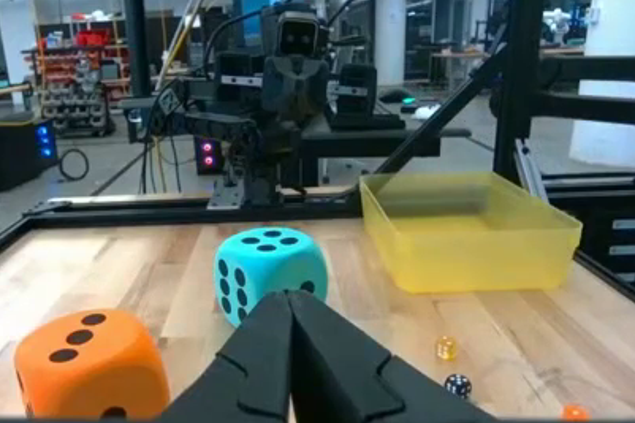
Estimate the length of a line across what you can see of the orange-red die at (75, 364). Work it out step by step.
Real size ~ 8.7 cm
Edges: (16, 364), (162, 364)
Size in pixels = 162 - 16 = 146 px
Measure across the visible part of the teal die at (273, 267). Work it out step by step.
Real size ~ 10.5 cm
Edges: (216, 285), (321, 254)
Size in pixels = sqrt((321 - 216)**2 + (285 - 254)**2) = 109 px
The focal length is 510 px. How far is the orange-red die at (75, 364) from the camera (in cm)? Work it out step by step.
Distance = focal length * real size / size in pixels = 510 * 8.7 / 146 = 30.4 cm
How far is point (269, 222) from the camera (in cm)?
77.5
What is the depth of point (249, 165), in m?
0.763
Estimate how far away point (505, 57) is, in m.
0.691
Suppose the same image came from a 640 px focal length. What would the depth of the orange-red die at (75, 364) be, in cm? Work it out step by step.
Distance = focal length * real size / size in pixels = 640 * 8.7 / 146 = 38.1 cm
